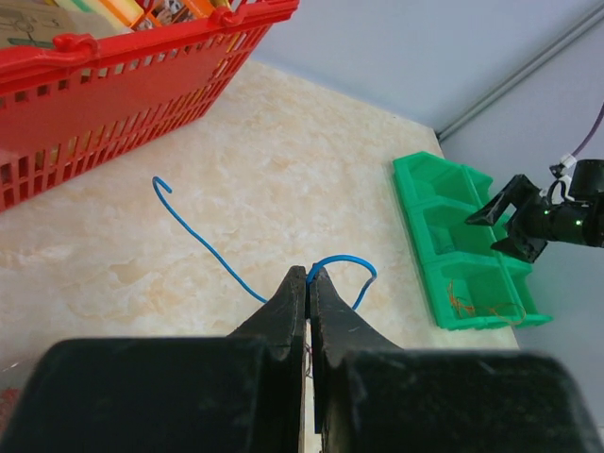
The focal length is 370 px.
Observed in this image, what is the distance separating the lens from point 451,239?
2.738ft

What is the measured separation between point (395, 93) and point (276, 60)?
324 mm

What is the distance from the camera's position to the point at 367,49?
2.573 feet

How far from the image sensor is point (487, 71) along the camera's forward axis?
0.900 metres

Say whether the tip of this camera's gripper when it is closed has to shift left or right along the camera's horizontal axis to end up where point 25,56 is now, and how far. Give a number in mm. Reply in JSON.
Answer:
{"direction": "left", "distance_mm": 167}

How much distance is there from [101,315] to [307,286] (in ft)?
1.178

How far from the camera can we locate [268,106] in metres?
0.697

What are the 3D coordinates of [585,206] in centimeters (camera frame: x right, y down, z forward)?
(39.7, -3.0, 51.9)

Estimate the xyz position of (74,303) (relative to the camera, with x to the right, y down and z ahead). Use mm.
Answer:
(-244, 80, 383)

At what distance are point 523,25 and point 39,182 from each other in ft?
3.109

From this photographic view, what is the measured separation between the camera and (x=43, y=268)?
1.255 ft

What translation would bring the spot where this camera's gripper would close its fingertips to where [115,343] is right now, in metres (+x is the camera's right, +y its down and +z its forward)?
(-0.019, -0.008, -0.114)

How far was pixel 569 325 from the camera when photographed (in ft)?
2.564

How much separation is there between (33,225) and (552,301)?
95.6 centimetres

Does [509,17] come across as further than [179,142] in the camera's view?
Yes

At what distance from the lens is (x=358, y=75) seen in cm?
84.4

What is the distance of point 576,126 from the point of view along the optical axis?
817 mm

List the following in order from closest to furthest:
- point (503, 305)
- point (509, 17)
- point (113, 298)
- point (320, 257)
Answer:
point (113, 298), point (320, 257), point (503, 305), point (509, 17)

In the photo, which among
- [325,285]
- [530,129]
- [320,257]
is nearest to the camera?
[325,285]

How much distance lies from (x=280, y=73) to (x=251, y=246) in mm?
419

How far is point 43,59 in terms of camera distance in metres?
0.221

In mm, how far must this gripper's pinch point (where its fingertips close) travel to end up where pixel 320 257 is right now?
451

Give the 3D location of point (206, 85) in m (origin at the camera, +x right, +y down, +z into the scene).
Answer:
(-0.129, -0.182, 0.472)

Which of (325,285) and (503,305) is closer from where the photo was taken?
(325,285)

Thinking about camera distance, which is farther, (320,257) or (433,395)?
(320,257)

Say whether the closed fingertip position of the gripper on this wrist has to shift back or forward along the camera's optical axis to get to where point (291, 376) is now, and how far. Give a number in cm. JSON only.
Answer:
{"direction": "back", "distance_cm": 10.1}
